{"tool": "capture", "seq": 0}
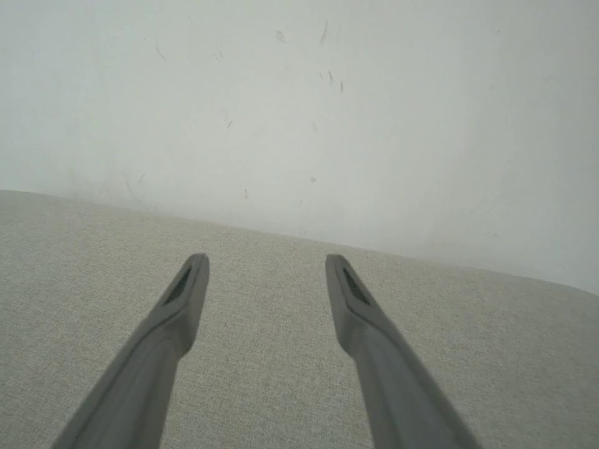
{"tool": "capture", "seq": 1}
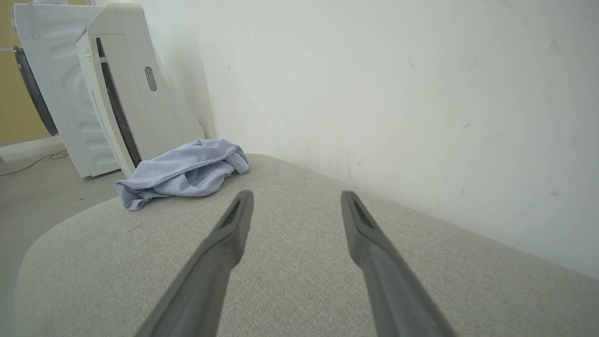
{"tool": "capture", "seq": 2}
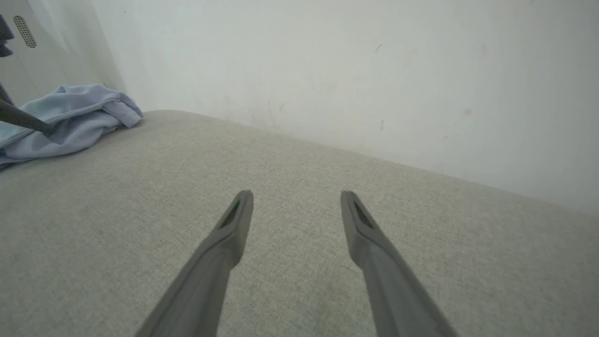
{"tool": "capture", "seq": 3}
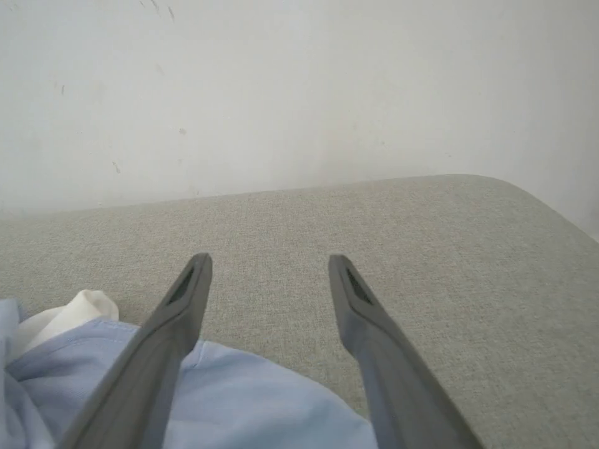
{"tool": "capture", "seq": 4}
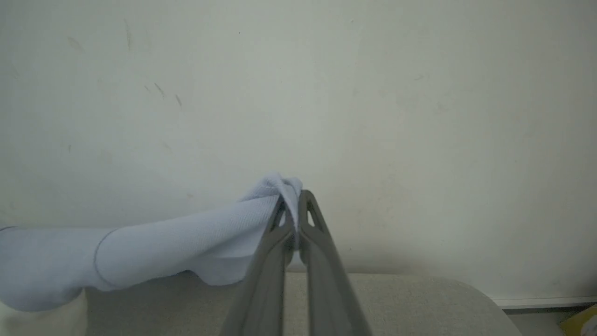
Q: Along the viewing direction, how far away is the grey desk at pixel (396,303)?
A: 11.2 inches
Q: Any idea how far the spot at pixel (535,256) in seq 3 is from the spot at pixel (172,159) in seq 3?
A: 18.9 inches
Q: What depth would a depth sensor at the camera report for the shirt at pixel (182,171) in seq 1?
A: 16.3 inches
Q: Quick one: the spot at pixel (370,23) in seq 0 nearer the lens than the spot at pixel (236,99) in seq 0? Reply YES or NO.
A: YES
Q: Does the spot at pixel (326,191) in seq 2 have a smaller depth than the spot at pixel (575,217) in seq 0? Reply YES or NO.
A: YES
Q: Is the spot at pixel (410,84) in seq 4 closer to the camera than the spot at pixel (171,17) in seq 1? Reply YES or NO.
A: YES
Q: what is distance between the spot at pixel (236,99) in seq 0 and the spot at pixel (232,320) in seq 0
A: 14.5 inches
